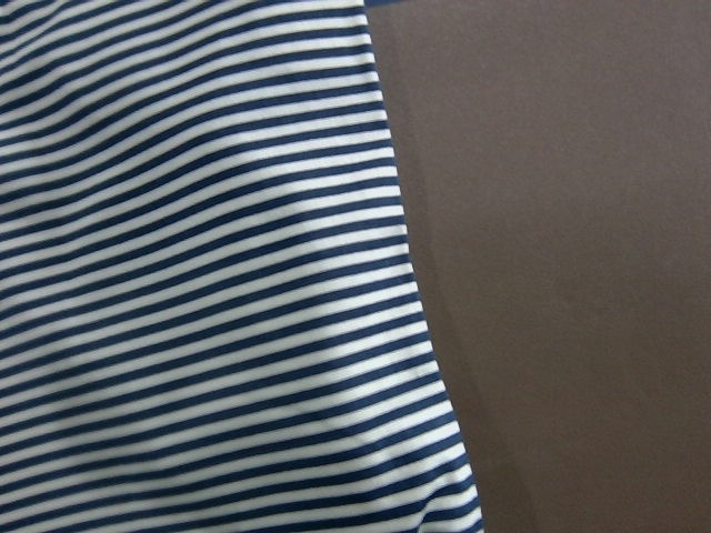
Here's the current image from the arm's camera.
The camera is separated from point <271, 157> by 16.2 cm.
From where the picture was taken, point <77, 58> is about 17.5 cm away.
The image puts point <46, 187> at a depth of 17.5 cm.
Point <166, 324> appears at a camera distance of 16.5 cm.
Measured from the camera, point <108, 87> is 17.3 cm away.
